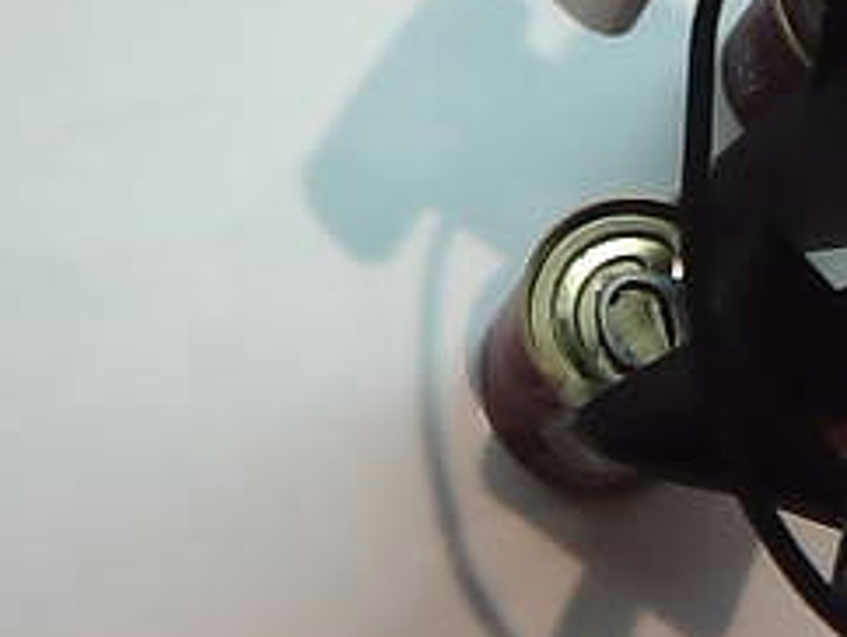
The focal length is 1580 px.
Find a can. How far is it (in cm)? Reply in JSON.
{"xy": [593, 313], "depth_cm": 31.5}
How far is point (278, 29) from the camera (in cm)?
36.7
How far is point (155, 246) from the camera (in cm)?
33.1
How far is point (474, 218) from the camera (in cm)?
35.9
